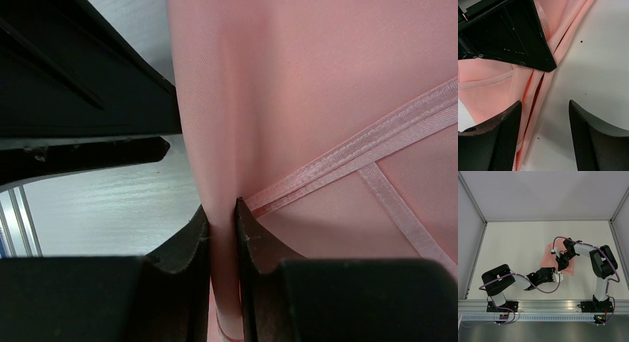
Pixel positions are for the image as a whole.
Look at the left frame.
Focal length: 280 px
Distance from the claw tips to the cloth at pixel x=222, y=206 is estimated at 2.1cm.
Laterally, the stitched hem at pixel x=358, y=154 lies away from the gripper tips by 5.7cm to the right.
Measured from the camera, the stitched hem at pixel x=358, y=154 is 11.6cm away.
